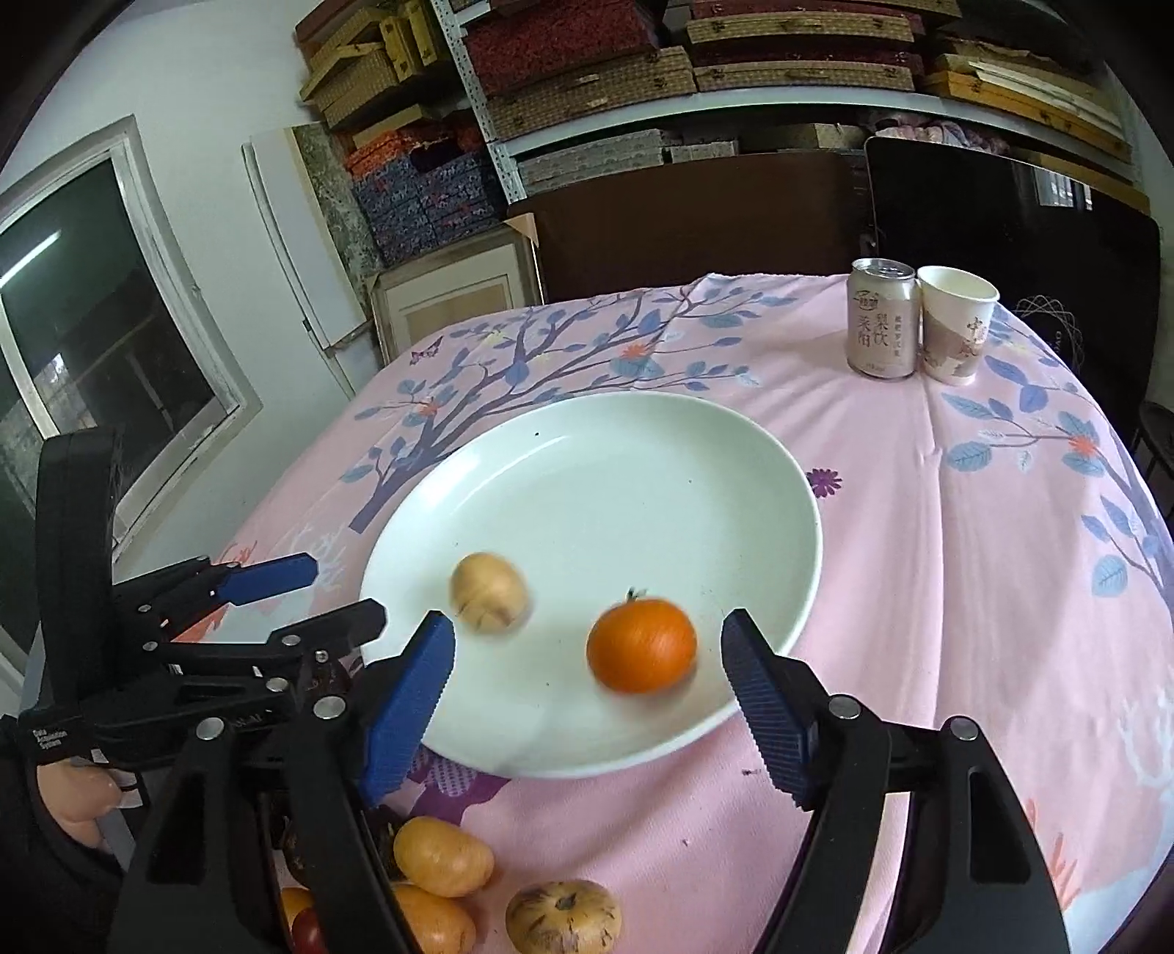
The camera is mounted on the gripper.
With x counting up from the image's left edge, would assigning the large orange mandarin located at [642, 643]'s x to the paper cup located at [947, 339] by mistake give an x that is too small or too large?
too small
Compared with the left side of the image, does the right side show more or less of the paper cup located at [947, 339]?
more
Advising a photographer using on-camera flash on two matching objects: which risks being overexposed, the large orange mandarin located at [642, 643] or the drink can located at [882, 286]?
the large orange mandarin
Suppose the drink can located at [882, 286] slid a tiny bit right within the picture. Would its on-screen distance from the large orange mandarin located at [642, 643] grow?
yes
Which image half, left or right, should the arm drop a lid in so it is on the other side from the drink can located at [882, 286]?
left
